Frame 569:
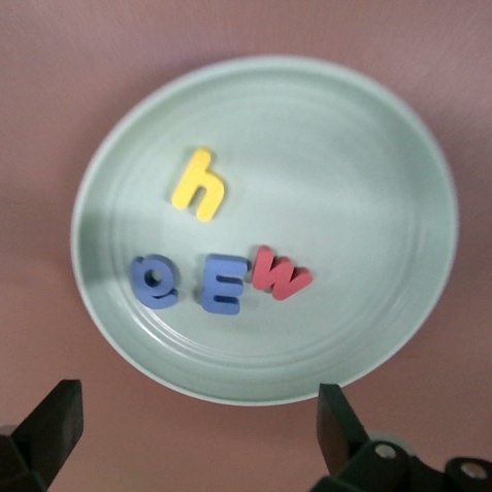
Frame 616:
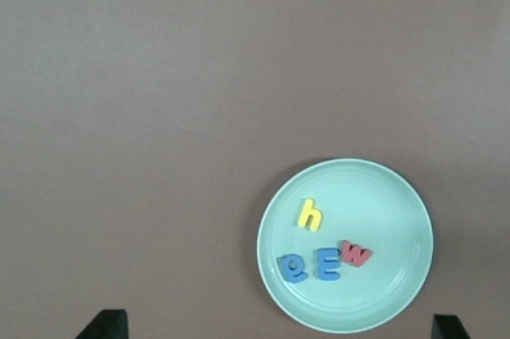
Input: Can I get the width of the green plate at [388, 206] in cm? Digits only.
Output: 20.0
